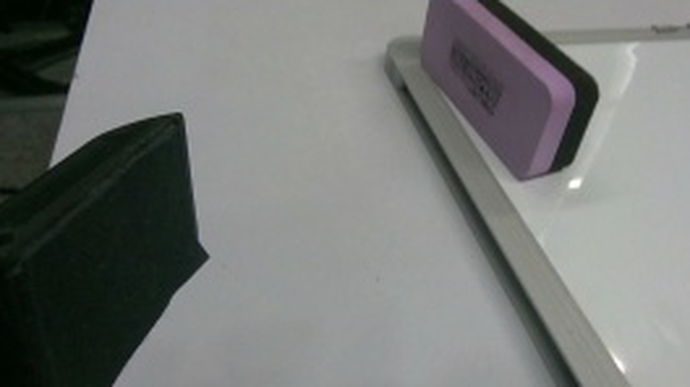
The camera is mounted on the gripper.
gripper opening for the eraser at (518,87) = 6 cm
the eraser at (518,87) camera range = 25 cm
